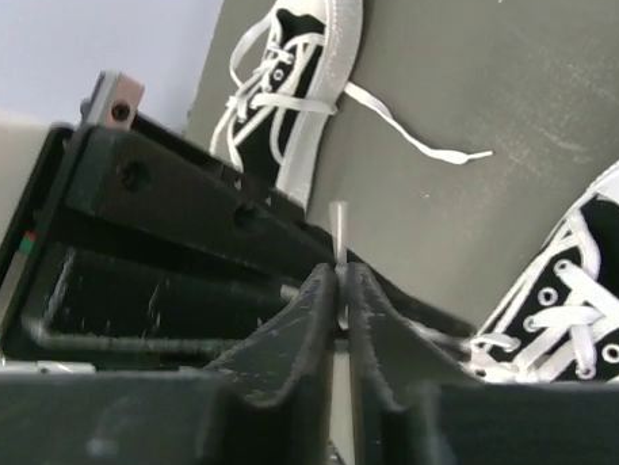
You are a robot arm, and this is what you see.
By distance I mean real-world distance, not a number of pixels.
straight-line distance point (x=12, y=343) to point (x=611, y=45): 0.297 metres
point (x=270, y=346) depth: 0.091 metres
point (x=546, y=349) distance to camera: 0.237 metres
nearest to cam (point (x=436, y=351)|point (x=350, y=305)): point (x=436, y=351)
